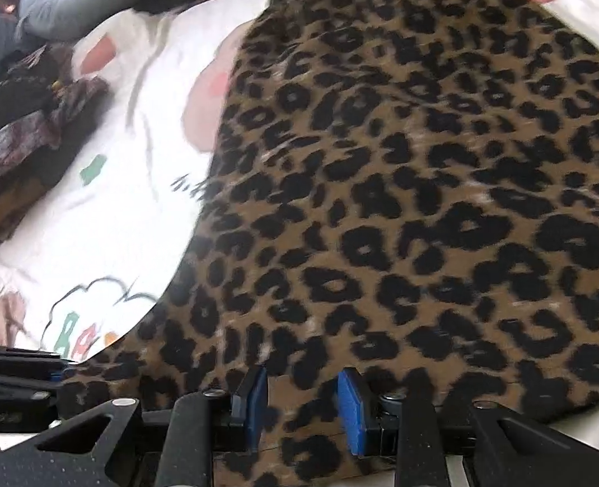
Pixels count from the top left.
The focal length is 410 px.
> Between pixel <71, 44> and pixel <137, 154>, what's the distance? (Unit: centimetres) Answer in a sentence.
The distance from pixel <71, 44> to pixel <137, 154> is 38.0 centimeters.
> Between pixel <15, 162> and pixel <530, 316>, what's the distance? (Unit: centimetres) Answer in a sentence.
The distance from pixel <15, 162> to pixel <530, 316> is 53.0 centimeters.
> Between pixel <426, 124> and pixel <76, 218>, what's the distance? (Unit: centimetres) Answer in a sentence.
The distance from pixel <426, 124> to pixel <76, 218> is 36.2 centimeters.
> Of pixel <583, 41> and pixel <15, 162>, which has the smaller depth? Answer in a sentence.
Pixel <583, 41> and pixel <15, 162> differ in depth, and the closer of them is pixel <583, 41>.
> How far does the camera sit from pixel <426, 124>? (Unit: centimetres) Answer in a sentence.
Pixel <426, 124> sits 21.0 centimeters from the camera.
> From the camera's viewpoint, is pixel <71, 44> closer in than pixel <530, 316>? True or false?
False
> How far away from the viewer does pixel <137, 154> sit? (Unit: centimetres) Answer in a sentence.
The scene depth at pixel <137, 154> is 38.6 centimeters.
